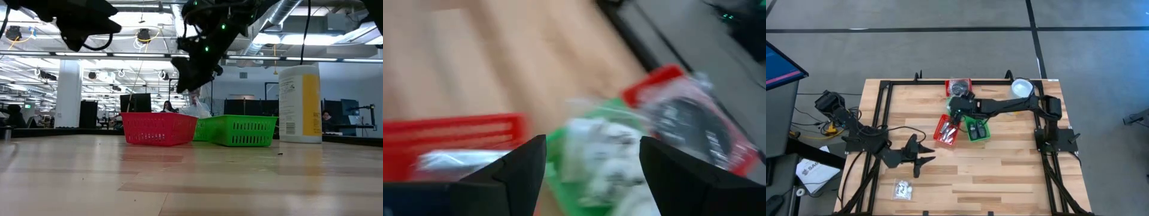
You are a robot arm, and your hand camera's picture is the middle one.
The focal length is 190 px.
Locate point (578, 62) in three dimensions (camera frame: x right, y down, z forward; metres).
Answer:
(0.006, -0.071, 0.297)

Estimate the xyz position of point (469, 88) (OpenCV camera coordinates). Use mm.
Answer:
(-129, -26, 235)

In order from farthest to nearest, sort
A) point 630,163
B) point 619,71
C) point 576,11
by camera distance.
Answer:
point 576,11, point 619,71, point 630,163

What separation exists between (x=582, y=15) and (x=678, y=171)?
0.34 meters

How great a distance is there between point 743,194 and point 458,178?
211 mm

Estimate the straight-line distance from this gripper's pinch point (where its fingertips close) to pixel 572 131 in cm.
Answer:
6.9

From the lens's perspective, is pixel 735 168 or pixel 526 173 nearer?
pixel 526 173

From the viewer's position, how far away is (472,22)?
278 millimetres

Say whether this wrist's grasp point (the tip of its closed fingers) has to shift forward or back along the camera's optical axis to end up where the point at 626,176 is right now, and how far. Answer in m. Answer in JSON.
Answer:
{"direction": "forward", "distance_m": 0.060}

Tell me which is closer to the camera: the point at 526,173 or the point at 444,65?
the point at 526,173

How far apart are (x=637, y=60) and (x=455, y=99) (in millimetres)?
276

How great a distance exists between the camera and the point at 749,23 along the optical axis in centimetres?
204.1

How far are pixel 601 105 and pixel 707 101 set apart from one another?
153mm

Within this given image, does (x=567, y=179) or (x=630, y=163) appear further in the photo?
(x=567, y=179)

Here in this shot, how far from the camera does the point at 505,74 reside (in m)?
0.26

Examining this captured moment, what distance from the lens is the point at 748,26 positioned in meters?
2.06

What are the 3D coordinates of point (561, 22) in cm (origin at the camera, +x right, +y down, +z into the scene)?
(-2.2, -14.6, 32.5)

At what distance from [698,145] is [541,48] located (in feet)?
0.80

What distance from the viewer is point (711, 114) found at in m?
0.24

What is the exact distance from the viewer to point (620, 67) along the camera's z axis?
0.32 m

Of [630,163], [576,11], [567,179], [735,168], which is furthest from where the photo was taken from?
[576,11]

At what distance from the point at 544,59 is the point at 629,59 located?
0.478 ft

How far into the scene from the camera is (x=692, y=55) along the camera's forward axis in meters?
1.82

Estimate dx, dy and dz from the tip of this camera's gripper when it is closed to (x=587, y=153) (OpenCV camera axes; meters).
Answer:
(0.002, 0.023, 0.073)

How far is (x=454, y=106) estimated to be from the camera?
22.1 centimetres

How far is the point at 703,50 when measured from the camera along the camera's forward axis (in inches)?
75.13

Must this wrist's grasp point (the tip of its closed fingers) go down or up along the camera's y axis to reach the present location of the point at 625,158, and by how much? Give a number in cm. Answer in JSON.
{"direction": "down", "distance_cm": 2.6}
